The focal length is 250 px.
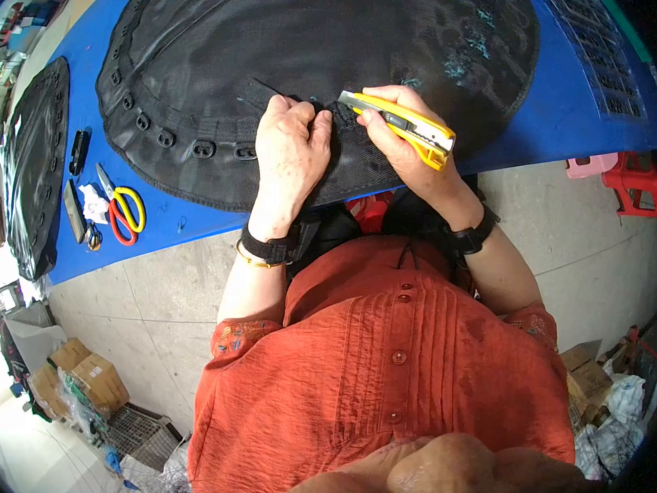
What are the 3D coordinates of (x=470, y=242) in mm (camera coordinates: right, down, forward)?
(171, -4, 268)

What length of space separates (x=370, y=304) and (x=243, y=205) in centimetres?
20.9

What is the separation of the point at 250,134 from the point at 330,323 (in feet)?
0.835

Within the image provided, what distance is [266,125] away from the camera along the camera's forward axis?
0.250m

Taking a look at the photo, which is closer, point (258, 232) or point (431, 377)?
point (431, 377)

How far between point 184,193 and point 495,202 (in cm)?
115.0

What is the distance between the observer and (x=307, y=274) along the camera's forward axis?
17.10 inches

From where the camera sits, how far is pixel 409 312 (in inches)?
8.86

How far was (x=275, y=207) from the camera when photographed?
0.255 meters

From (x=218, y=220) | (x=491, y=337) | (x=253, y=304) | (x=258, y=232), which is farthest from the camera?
(x=218, y=220)

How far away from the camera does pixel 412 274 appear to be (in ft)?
1.067

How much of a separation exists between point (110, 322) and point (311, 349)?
2.495 metres

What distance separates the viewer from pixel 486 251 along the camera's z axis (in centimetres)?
26.4

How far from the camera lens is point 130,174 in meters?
0.334

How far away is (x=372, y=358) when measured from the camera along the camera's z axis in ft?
0.674

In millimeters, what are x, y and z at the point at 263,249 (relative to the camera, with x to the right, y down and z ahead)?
(-72, 4, 277)

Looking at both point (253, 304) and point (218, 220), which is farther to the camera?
point (218, 220)

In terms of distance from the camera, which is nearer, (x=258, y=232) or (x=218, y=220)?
(x=258, y=232)

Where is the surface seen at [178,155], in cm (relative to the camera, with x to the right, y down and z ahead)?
(-22.8, -14.0, 31.9)

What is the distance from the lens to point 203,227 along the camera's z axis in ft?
1.183

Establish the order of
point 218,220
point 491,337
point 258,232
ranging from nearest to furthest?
point 491,337, point 258,232, point 218,220

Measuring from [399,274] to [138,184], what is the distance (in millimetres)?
450

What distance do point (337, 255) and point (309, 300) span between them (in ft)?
0.296
